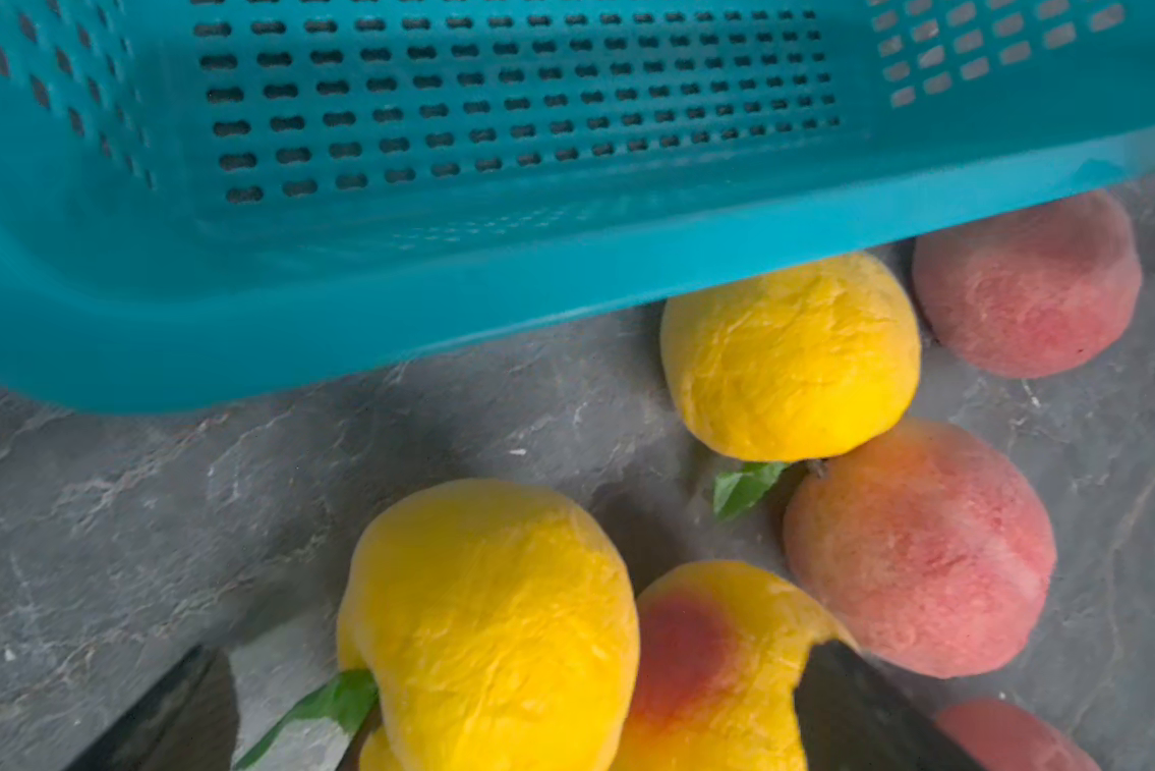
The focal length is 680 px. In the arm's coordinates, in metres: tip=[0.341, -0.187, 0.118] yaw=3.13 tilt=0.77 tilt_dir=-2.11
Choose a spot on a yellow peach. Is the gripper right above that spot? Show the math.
Yellow peach: at (486, 651)
Going straight down, the gripper lands at: (405, 588)
Offset right in the picture ≈ 0.013 m
Offset up in the picture ≈ -0.010 m
Picture right, in the arm's axes = (cos(yaw), sin(yaw)) = (cos(3.13), sin(3.13)) = (-1.000, 0.012)
Picture up, in the arm's axes = (-sin(yaw), cos(yaw)) = (-0.012, -1.000)
Move = offset right × picture right + offset up × picture up = 0.013 × (-1.000, 0.012) + (-0.010) × (-0.012, -1.000) = (-0.013, 0.010) m
Target = tip + move = (0.341, -0.187) + (-0.013, 0.010) = (0.328, -0.177) m
Length of the move = √((-0.013)² + 0.010²) = 0.016 m
Lined up (within 0.02 m)? 0.016 < 0.02, so yes
